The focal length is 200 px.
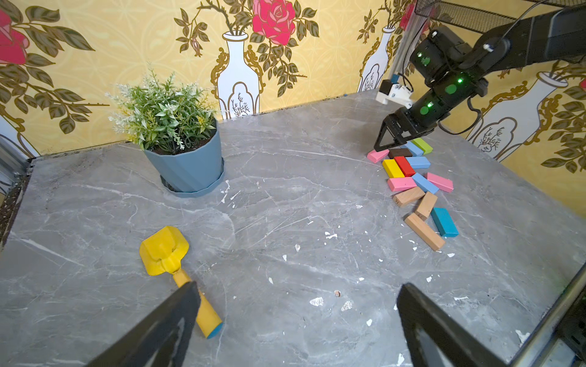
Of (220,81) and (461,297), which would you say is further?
(220,81)

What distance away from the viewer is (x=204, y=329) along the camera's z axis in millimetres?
276

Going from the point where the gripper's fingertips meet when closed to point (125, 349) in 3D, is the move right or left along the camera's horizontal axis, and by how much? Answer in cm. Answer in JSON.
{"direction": "left", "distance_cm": 4.9}

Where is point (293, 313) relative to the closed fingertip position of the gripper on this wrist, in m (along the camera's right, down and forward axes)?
(-0.002, 0.146, 0.219)

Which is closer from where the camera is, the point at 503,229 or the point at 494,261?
the point at 494,261

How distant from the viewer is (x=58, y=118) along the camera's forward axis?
0.459 meters

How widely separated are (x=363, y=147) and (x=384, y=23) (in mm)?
450

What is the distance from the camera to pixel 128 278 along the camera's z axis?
1.069 feet

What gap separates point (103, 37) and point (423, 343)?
63.7cm

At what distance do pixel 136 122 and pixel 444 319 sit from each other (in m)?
0.390

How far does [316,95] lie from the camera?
765 mm

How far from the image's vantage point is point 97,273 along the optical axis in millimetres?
326

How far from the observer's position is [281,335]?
0.971ft

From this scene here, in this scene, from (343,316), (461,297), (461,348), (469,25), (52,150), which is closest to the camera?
(461,348)

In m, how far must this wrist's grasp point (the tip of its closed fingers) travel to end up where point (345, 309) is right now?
0.282

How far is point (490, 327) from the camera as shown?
1.063 feet

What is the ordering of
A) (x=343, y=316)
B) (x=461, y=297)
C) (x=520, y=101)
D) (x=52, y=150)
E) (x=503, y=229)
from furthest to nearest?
(x=520, y=101)
(x=52, y=150)
(x=503, y=229)
(x=461, y=297)
(x=343, y=316)

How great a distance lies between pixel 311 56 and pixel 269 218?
0.515 meters

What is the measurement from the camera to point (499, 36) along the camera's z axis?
0.898 feet

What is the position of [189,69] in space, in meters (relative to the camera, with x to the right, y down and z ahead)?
(-0.267, -0.255, 0.519)

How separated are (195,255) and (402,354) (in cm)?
35.1

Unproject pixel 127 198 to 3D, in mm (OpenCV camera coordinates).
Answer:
(-342, 41, 419)

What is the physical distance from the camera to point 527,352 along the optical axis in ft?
1.010

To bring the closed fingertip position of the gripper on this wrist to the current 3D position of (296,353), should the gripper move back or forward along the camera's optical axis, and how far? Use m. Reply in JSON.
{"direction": "forward", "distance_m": 0.189}

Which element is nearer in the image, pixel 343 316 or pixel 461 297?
pixel 343 316

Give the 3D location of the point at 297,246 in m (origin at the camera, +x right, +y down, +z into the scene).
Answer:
(0.006, 0.121, 0.383)

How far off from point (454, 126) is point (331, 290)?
74.9cm
